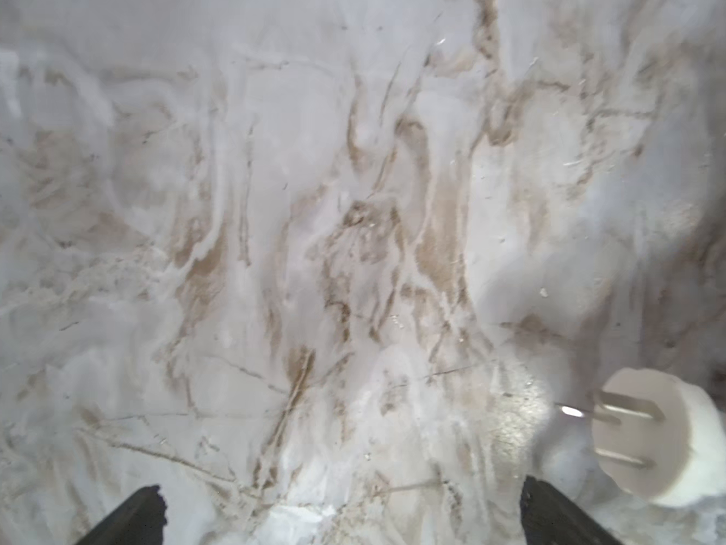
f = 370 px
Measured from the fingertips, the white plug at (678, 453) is 0.107 m away.
